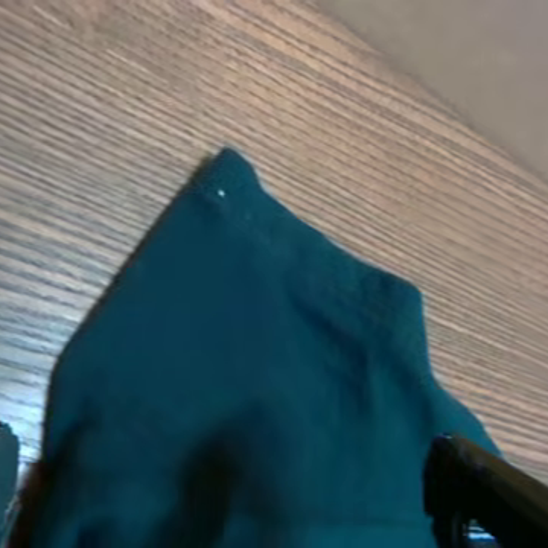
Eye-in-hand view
Measured from the fingertips, the fabric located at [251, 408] is 1.7 inches away.
